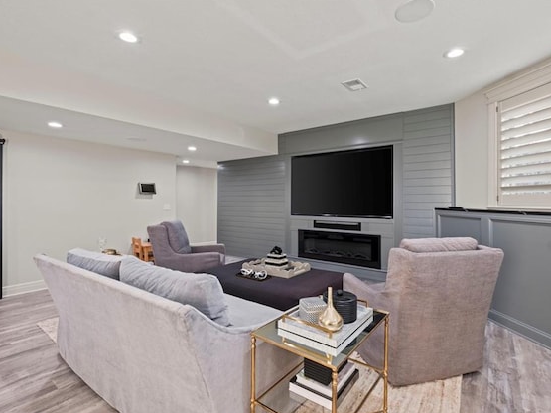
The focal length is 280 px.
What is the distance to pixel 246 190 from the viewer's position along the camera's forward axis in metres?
6.26

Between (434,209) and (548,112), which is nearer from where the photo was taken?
(548,112)

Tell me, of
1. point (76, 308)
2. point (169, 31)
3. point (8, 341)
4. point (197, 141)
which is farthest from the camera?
point (197, 141)

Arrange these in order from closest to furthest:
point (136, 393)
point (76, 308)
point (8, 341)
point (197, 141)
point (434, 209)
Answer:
point (136, 393) → point (76, 308) → point (8, 341) → point (434, 209) → point (197, 141)

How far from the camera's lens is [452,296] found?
1742 mm

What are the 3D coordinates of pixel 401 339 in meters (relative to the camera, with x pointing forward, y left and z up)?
(1.76, -0.81, -0.85)

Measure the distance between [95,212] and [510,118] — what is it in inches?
232

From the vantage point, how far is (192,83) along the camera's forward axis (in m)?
3.19

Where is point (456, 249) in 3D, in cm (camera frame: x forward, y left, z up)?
(182, -122, -29)

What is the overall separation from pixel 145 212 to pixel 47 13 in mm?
3761

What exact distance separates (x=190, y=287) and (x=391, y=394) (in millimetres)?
1470

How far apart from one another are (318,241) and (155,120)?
3.25 m

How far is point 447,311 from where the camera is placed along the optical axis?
5.78ft

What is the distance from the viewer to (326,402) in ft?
4.32

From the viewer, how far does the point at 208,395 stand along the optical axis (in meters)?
1.21

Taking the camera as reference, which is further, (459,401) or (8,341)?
(8,341)

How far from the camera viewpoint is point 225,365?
126 centimetres

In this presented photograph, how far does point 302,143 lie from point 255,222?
198 centimetres

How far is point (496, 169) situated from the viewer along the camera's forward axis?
3.04 m

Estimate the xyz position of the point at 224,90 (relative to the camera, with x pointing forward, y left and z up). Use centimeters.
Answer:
(338, 60, 139)

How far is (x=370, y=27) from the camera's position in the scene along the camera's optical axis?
6.82 feet

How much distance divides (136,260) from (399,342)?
1.75m
